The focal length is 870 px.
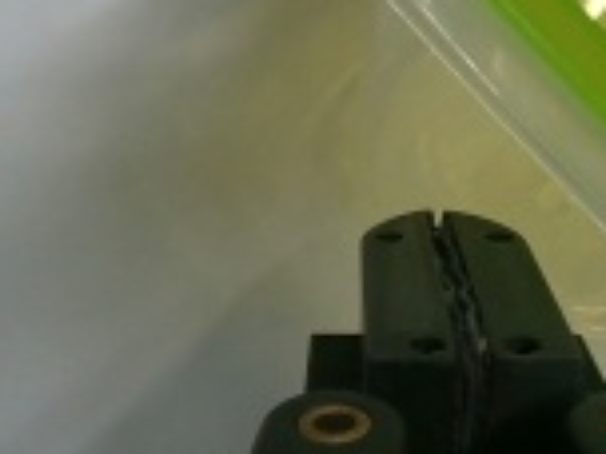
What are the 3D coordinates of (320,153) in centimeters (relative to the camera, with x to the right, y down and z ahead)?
(0.3, -1.2, 14.2)

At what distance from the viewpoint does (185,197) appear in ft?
0.442

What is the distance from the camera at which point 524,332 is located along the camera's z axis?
3.19 inches

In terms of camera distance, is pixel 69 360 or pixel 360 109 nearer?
pixel 69 360

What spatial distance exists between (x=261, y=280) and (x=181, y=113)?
3.2 cm

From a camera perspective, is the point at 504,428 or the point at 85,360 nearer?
the point at 504,428

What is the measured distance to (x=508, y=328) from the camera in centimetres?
8.2

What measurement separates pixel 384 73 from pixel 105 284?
2.35 inches

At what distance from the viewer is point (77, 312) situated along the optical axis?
124mm

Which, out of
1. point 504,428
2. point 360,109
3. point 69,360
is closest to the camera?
point 504,428

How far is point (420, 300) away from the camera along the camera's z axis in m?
0.088

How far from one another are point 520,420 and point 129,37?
0.321ft

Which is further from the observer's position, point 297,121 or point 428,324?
point 297,121

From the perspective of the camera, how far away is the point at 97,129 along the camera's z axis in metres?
0.138

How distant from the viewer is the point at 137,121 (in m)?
0.140

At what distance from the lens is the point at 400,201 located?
133 millimetres

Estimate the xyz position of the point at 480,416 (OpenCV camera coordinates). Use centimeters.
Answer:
(1.6, 1.7, 7.8)

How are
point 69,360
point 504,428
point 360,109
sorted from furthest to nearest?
point 360,109 > point 69,360 > point 504,428

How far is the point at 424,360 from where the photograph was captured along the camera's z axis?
3.07 inches

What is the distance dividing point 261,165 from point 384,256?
0.046 metres

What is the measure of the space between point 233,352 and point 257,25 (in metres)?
0.060

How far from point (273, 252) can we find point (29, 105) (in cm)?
4.5

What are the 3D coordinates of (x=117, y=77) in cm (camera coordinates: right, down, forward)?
(-3.0, -2.4, 14.3)
